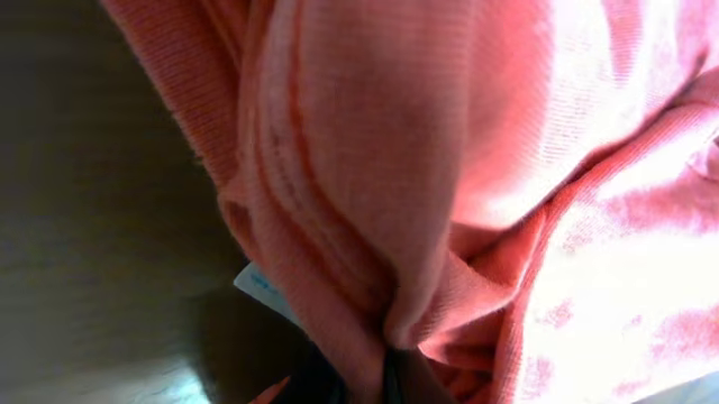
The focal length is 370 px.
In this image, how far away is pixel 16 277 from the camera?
6.6 centimetres

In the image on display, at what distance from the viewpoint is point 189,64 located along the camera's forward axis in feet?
0.215

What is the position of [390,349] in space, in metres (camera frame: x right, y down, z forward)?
(0.006, 0.029, 0.072)

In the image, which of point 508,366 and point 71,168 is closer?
point 71,168

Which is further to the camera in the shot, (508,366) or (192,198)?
(508,366)

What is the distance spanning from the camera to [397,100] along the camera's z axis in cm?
6.4

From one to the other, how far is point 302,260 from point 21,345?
0.183 ft

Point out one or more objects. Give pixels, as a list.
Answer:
- small pale label (261, 286)

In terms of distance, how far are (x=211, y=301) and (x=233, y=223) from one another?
0.069 feet

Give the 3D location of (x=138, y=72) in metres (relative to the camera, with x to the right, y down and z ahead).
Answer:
(-0.040, -0.023, 0.065)

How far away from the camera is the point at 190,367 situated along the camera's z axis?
0.086 m

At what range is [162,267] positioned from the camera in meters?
0.076

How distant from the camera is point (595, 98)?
8.5 cm

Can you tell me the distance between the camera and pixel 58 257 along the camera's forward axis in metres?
0.068

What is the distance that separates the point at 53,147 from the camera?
6.3 centimetres

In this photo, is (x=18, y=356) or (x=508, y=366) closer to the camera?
(x=18, y=356)

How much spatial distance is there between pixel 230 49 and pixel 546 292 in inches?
3.95

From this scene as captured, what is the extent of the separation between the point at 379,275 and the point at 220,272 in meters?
0.036
